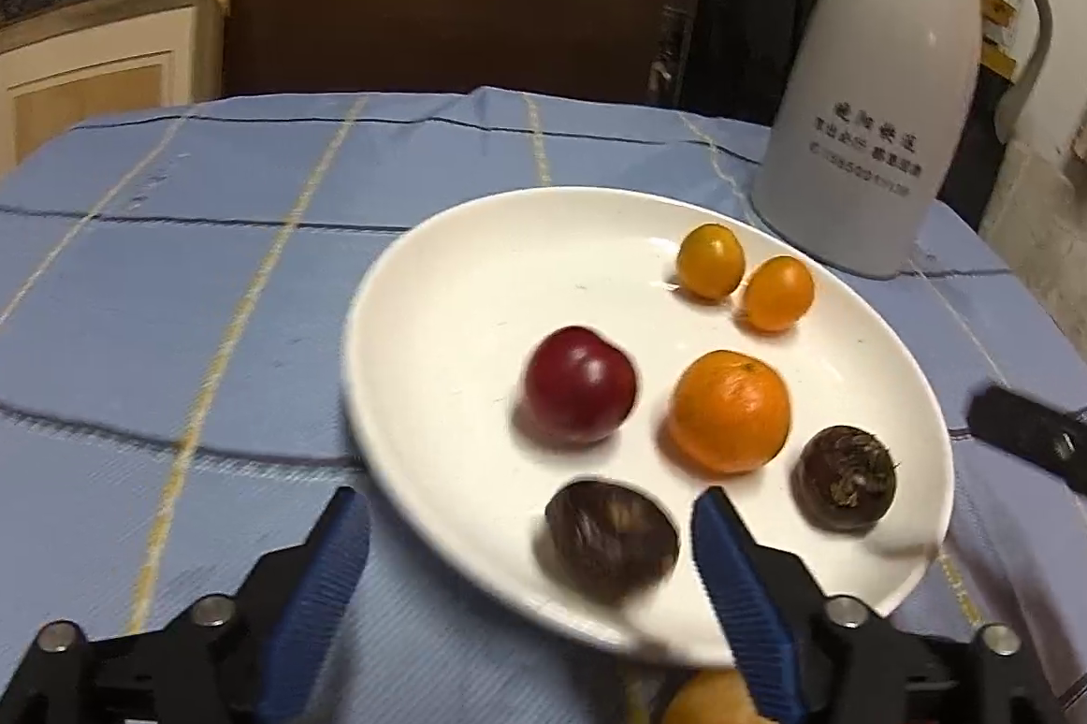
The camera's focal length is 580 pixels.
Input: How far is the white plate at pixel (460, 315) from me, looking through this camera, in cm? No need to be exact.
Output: approx. 25 centimeters
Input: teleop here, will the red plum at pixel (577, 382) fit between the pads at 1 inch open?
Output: no
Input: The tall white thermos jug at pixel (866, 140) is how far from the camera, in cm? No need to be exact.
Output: approx. 31 centimeters
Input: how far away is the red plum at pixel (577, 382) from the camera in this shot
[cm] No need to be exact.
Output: approx. 19 centimeters
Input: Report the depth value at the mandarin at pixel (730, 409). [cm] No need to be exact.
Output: approx. 19 centimeters
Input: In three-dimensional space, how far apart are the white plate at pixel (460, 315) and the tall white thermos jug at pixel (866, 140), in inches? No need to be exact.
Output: approx. 11 inches
